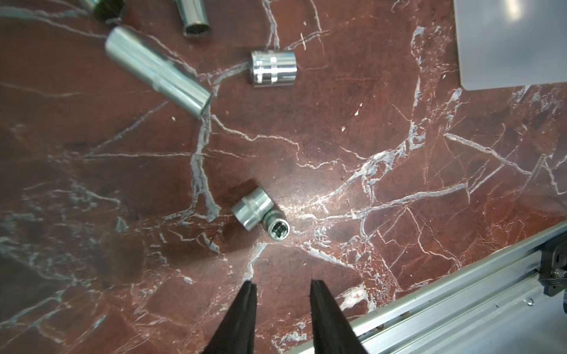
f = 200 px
Query: Project the fingertip-to-smaller socket at column 276, row 225 vector onto the approach axis: how long is it?
Options: 12 mm | 20 mm | 34 mm | 7 mm
Result: 34 mm
Query: The distance from the gripper fingertips to the silver socket at column 252, row 207 is what?
Options: 74 mm | 45 mm
Result: 45 mm
Query: What translation, sideways and vertical only, points the jaws at the smaller socket at column 276, row 225 (mm)?
Result: left: 4 mm, up: 7 mm
